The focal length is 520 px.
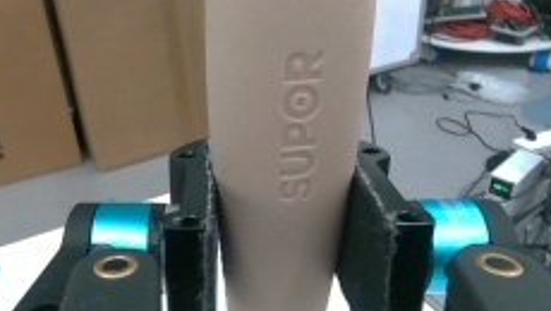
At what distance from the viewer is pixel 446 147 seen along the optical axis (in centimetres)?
211.8

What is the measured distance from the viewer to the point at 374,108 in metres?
2.435

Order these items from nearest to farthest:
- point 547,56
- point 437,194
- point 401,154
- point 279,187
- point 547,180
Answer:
point 279,187, point 547,180, point 437,194, point 401,154, point 547,56

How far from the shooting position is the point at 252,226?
0.092 metres

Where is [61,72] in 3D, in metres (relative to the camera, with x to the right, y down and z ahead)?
(-0.799, -0.308, 1.870)

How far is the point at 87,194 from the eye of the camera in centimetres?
187.9

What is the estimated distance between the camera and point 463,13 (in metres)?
2.823

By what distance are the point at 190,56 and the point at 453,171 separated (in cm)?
106.8

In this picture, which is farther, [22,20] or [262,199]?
[22,20]

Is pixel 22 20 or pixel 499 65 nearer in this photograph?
pixel 22 20

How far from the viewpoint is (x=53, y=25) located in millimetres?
1818

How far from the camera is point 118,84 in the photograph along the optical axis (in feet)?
6.262

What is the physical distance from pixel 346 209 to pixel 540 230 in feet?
5.609

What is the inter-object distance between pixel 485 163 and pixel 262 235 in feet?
6.725

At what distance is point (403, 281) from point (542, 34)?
9.928 ft

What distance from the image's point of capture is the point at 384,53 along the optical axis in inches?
101.15

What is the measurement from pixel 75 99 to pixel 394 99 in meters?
1.432

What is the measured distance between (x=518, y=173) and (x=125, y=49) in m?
1.365

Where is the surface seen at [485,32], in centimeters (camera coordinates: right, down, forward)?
(104.3, -62.0, 274.2)

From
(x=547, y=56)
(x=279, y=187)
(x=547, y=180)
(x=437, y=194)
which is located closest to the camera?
(x=279, y=187)

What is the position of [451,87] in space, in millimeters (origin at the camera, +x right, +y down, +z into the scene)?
(831, -325, 2590)

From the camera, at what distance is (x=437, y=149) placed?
2.098 meters
